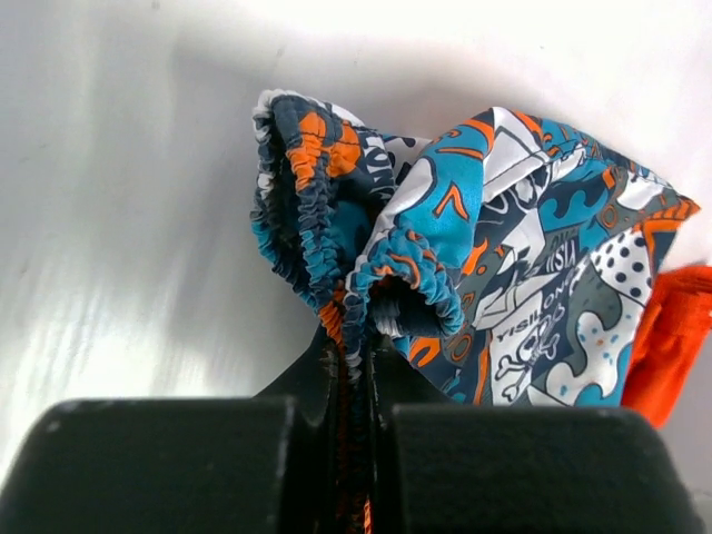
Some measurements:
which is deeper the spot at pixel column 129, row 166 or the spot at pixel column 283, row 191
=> It would be the spot at pixel column 129, row 166.
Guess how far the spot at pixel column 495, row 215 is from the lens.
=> Somewhere near 24.7 centimetres.
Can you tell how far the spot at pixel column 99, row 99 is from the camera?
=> Estimated at 14.1 centimetres.
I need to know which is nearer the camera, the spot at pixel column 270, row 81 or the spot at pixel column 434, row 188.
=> Pretty sure it's the spot at pixel column 434, row 188.
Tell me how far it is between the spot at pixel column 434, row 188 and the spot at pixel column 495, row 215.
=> Looks like 12.3 centimetres.
